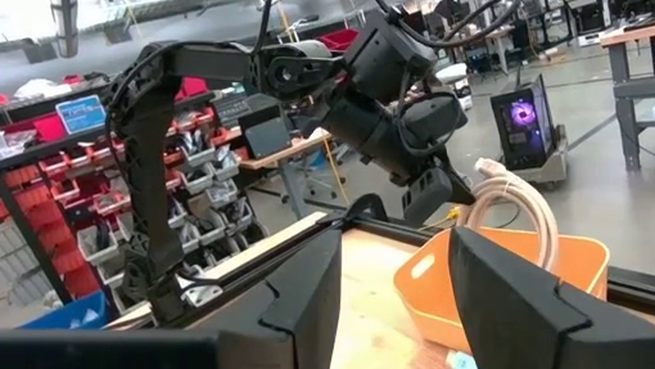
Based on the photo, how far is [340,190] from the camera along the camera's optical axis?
3.605m

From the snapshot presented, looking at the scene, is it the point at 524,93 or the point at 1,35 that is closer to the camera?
the point at 524,93

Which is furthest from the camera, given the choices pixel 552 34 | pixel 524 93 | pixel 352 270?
pixel 552 34

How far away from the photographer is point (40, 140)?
224.1cm

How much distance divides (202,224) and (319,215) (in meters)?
1.596

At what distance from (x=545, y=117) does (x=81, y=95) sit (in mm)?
3580

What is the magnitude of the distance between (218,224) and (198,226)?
0.112m

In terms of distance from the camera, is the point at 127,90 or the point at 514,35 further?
the point at 514,35

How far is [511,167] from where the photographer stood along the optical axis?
274.9 centimetres

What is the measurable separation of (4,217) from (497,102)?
3.008 meters

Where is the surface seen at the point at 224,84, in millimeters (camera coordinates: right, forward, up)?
(-113, 462, 111)

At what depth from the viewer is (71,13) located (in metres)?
3.897

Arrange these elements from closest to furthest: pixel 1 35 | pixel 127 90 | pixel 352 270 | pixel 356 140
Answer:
pixel 356 140
pixel 127 90
pixel 352 270
pixel 1 35

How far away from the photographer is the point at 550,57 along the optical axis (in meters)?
5.042

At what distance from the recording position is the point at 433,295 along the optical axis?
496mm

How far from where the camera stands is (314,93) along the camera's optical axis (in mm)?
419

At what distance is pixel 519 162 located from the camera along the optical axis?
106.33 inches

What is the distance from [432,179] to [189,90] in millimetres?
2152

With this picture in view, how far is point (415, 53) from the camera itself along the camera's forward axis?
370 mm

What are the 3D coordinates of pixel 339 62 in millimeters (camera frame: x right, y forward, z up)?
(13, 404, 120)

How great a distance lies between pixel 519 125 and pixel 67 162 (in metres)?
2.596

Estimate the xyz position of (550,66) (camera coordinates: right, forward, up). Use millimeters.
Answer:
(2821, 5008, 1493)
